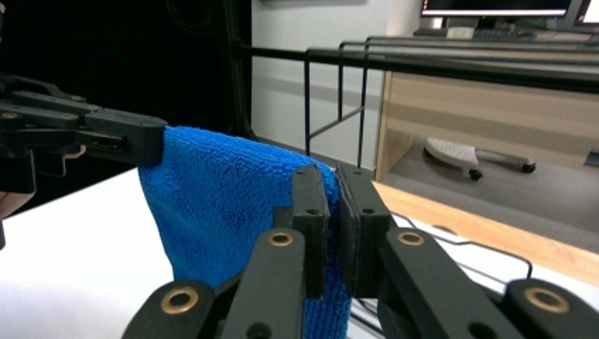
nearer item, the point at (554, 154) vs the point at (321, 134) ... The point at (554, 154).
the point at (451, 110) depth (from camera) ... 1.35 meters.
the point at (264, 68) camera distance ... 1.82 meters.
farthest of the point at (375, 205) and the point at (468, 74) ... The point at (468, 74).
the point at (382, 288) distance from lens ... 0.08 meters.
